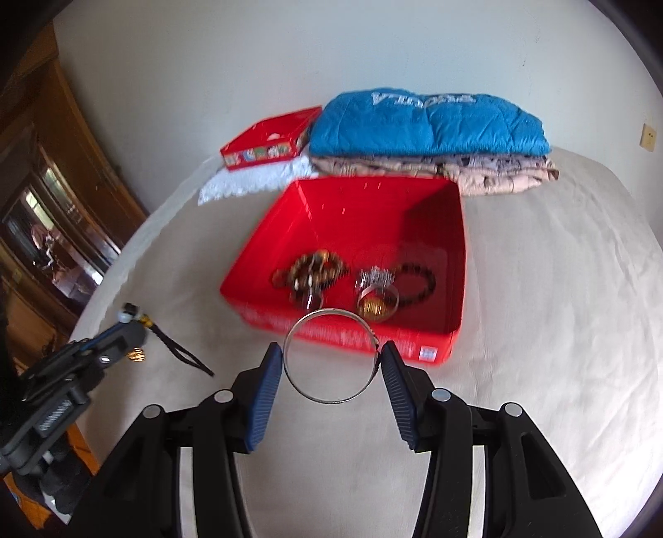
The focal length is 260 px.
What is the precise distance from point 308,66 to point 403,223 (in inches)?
22.26

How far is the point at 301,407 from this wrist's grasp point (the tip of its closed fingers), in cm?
14.1

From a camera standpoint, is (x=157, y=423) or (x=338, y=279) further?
(x=338, y=279)

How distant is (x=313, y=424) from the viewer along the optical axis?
22.0cm

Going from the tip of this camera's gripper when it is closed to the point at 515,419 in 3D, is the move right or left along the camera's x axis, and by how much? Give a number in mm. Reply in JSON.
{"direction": "right", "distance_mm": 57}

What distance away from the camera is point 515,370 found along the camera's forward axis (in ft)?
0.643

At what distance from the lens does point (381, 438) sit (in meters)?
0.198

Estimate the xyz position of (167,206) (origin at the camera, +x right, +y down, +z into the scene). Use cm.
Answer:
(-52.4, -24.0, 66.5)

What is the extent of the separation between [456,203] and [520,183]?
0.611ft

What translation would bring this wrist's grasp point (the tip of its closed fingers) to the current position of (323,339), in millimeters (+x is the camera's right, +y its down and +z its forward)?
(-10, 23, 126)

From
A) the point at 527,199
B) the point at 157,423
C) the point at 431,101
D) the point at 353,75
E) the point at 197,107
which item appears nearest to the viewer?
the point at 157,423

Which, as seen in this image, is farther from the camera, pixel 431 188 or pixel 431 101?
pixel 431 101

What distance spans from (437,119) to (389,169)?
134 mm

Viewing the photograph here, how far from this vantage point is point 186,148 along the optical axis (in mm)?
852

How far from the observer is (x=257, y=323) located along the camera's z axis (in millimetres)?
290

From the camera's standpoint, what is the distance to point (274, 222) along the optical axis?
0.345 m

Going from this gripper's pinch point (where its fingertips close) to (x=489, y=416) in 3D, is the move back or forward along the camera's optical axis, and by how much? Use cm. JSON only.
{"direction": "back", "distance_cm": 6.4}

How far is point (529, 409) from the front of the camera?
0.549ft

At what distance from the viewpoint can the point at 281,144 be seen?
0.509m

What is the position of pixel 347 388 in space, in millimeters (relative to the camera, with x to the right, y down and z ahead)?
(16, 105, 236)

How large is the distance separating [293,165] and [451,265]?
0.376 meters

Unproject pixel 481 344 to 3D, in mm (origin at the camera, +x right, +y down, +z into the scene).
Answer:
(155, 64, 225)

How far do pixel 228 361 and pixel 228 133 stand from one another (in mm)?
838

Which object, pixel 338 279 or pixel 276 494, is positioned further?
pixel 338 279

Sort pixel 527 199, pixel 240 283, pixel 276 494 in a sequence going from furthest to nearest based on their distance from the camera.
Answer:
pixel 527 199 > pixel 240 283 > pixel 276 494

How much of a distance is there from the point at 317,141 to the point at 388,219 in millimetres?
227

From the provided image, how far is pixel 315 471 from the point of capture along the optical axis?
190 mm
